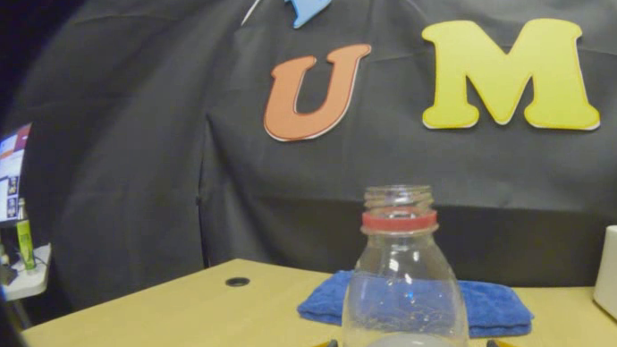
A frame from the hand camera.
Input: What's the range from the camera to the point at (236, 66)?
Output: Around 112.3 centimeters
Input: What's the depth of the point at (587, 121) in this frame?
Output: Around 33.4 centimeters
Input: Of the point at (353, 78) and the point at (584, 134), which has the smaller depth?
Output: The point at (584, 134)
